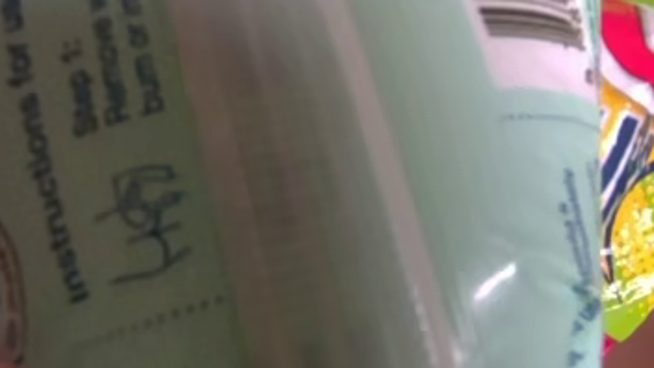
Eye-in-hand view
**Question:** What's the depth to the spot at column 222, row 71, in millimetres?
**Answer:** 61

**Question:** For the log: distance between the spot at column 222, row 71 and the spot at column 493, row 259, in millimetres?
**Answer:** 36

**Question:** How far would I have to move to get from the spot at column 23, row 30 to the spot at column 30, row 177 in a straight line, in millimetres?
**Answer:** 15

**Question:** So how far away from us is the spot at column 209, row 313 in this picture, in millimetres?
**Answer:** 59

